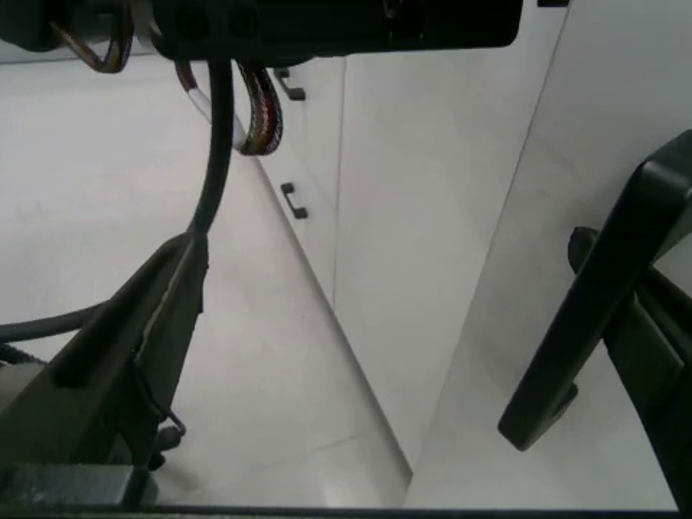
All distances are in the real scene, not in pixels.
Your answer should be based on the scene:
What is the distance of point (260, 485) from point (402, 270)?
43.6 centimetres

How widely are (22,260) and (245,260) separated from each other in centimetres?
47.6

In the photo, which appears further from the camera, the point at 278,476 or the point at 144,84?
the point at 144,84

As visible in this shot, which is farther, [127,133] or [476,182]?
[127,133]

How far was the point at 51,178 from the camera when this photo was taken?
1245mm

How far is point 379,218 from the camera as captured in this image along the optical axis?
514 millimetres

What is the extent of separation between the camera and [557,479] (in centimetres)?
28.9

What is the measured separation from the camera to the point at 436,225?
0.397 meters

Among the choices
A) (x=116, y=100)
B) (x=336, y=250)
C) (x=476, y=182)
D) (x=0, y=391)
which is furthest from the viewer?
(x=116, y=100)

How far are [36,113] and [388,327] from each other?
59.30 inches

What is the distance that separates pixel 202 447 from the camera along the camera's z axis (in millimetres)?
736

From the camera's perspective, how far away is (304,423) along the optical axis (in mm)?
779

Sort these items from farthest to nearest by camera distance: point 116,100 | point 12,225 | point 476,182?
point 116,100, point 12,225, point 476,182

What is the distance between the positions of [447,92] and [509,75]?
0.244ft

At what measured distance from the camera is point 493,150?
30.7 cm

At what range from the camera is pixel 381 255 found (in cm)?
52.7

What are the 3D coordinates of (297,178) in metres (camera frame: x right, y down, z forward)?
(-0.088, -0.149, 0.866)

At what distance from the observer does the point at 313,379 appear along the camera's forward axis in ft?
2.756

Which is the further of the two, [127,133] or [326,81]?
[127,133]

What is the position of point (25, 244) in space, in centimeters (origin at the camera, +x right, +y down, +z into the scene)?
(-71.8, -3.4, 105.7)

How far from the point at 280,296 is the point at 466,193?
0.686 m

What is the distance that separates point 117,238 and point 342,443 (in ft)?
2.302

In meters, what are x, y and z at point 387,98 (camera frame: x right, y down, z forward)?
(0.040, -0.155, 0.451)
